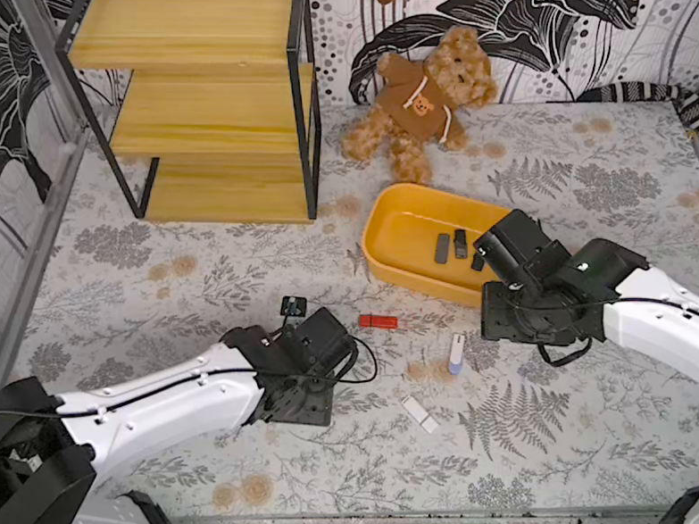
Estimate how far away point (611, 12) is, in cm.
112.4
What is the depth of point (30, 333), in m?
0.96
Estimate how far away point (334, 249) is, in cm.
104.4
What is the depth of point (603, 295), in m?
0.56
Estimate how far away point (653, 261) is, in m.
1.03
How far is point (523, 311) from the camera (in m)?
0.69
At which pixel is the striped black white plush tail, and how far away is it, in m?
(685, 100), 1.234 m
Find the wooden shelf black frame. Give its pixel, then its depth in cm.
(200, 91), 102.3 cm
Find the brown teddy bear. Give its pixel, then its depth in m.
(424, 103), 1.122 m
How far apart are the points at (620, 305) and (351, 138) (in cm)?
62.2
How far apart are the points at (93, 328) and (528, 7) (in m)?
0.87
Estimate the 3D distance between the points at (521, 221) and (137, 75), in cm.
68.9
